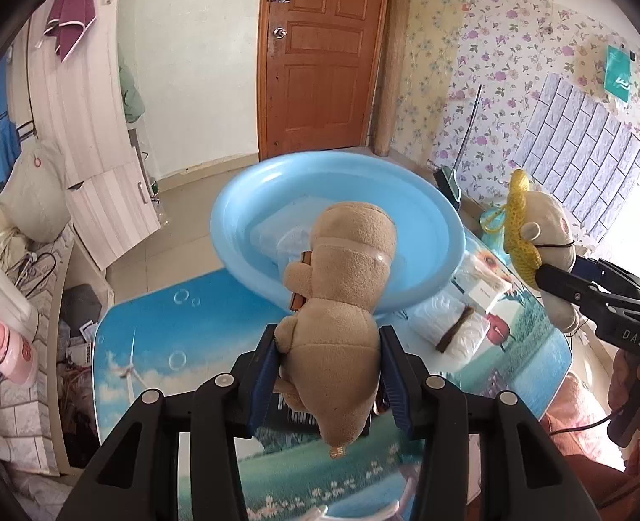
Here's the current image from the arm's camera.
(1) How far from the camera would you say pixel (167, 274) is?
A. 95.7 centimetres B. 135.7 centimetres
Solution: A
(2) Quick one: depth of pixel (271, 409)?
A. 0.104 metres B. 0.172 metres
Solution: B
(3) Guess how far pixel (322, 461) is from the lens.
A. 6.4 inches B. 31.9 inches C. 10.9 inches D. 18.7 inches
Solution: A
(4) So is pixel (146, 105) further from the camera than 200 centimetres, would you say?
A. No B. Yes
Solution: A
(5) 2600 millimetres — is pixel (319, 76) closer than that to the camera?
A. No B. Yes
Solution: B
